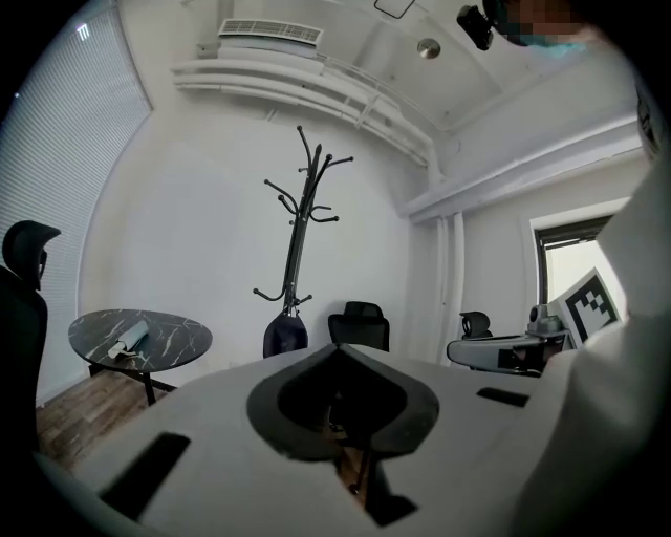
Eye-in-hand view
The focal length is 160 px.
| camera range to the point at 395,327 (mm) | 1511 |
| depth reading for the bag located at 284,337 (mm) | 449 |
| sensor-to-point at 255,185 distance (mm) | 1139 |
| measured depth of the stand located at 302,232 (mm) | 582 |
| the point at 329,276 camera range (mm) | 1295 |
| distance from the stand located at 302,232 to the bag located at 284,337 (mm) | 373 |
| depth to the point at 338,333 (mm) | 1141 |
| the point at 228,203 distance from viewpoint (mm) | 1048 |
